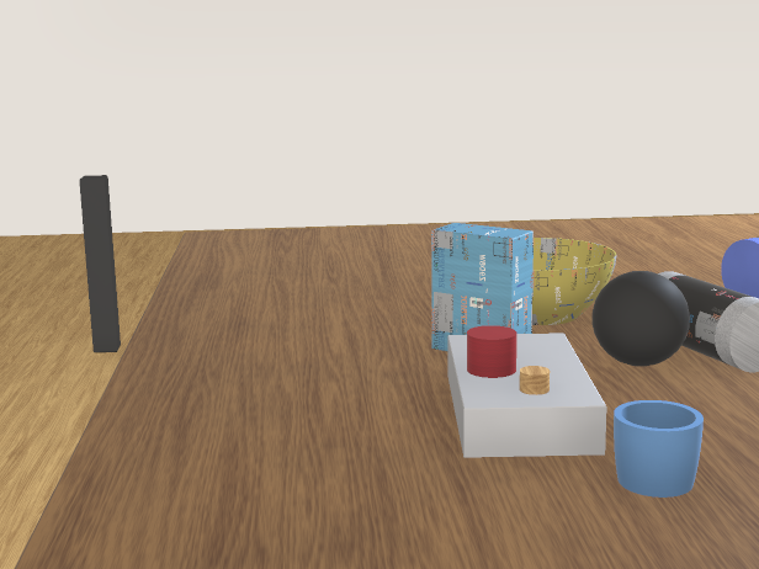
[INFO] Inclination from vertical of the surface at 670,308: 25°
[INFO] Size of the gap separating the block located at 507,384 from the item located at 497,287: 2.4 cm
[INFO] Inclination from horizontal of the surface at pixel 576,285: 71°
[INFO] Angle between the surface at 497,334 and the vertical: 89°
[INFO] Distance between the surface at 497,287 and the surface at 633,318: 9.8 cm
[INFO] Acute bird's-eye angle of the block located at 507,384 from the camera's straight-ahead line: 0°
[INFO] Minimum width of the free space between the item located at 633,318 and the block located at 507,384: 2.6 cm
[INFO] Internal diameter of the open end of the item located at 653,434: 3.8 cm
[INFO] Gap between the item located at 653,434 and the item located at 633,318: 14.4 cm
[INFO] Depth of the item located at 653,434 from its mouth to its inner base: 3.4 cm
